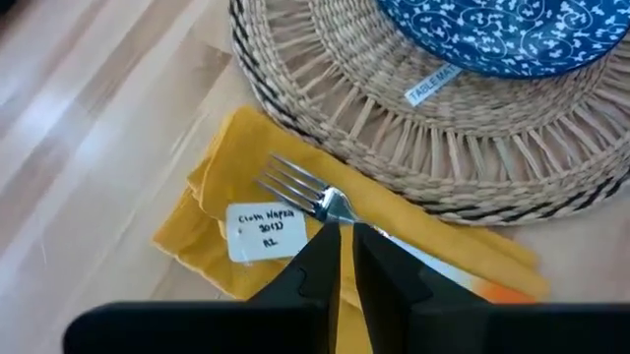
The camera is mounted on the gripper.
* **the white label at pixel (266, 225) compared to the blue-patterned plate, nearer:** the white label
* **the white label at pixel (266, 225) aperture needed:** 2 in
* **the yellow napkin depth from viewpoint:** 8 in
